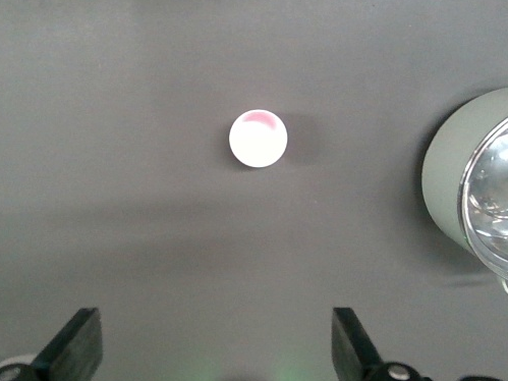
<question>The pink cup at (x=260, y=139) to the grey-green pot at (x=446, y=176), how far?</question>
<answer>My estimate is 25.1 centimeters.</answer>
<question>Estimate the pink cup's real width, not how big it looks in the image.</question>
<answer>Maybe 8.0 centimeters.</answer>
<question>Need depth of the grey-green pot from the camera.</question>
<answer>Approximately 51.7 centimeters.</answer>
